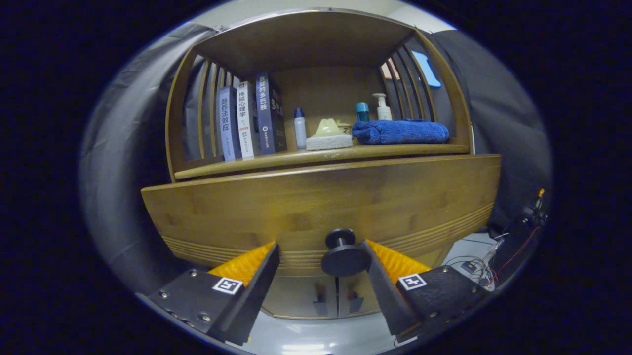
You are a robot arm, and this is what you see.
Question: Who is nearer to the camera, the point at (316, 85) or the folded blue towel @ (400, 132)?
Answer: The folded blue towel @ (400, 132)

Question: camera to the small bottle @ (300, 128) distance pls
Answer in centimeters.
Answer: 42.4 centimeters

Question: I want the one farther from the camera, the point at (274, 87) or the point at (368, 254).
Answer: The point at (274, 87)

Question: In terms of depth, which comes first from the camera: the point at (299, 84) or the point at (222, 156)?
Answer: The point at (222, 156)

